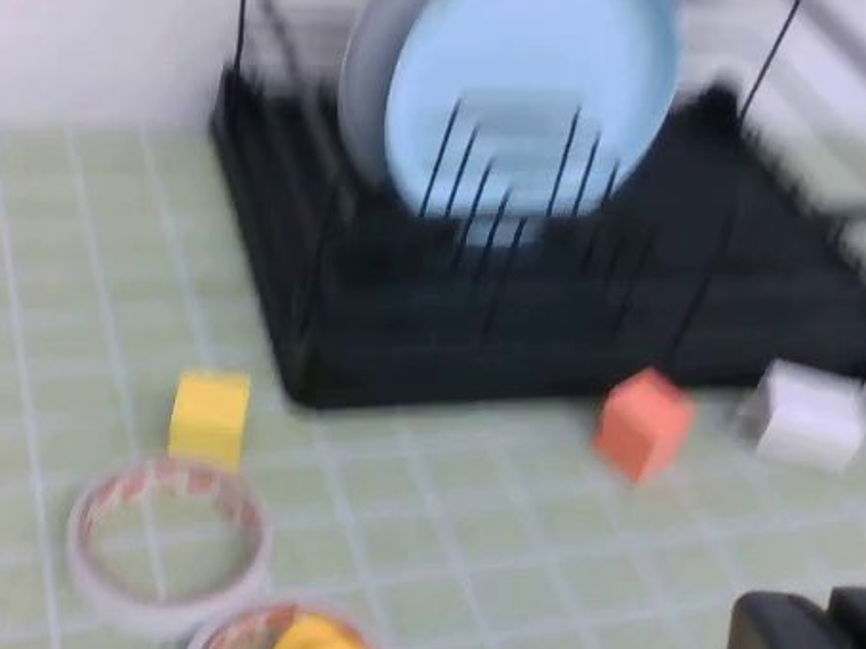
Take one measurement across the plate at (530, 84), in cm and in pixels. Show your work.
Actual span ≈ 17.8 cm
Opposite edges: (394, 71), (676, 71)
Apparent span = 676 − 394 = 282 px
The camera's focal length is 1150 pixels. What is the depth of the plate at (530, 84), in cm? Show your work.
Distance = focal length × actual span / apparent span = 1150 × 17.8 / 282 = 72.6 cm
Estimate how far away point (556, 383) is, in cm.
65.5
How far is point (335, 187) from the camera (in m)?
0.57
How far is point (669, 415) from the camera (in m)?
0.62
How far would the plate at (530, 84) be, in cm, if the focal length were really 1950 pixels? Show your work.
Distance = focal length × actual span / apparent span = 1950 × 17.8 / 282 = 123.1 cm
